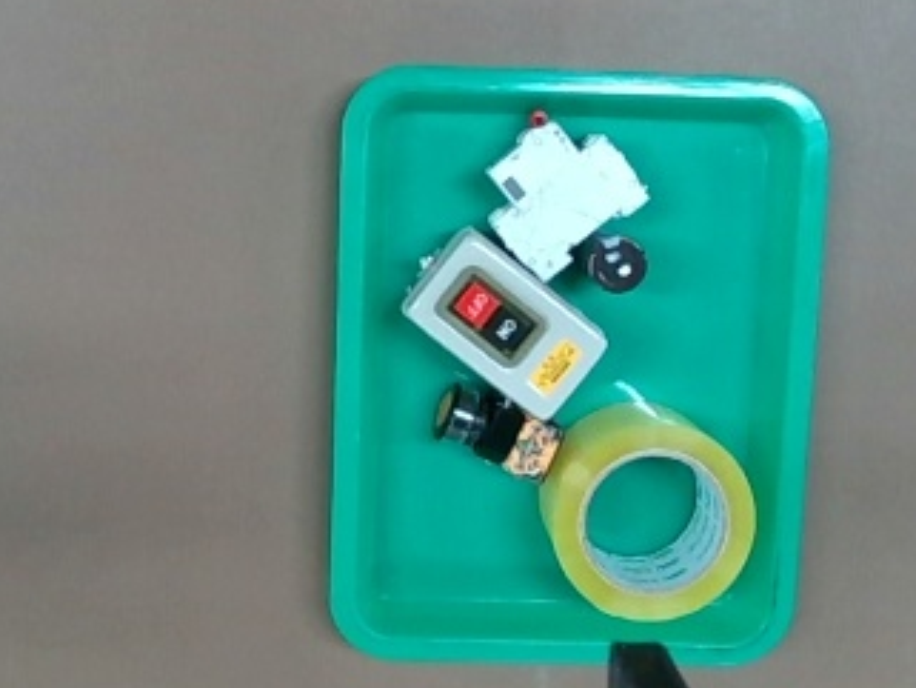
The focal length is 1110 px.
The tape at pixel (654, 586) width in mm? Close to 117mm.
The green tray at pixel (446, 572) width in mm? Close to 262mm.
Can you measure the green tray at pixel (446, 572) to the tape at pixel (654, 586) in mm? It's about 118mm.
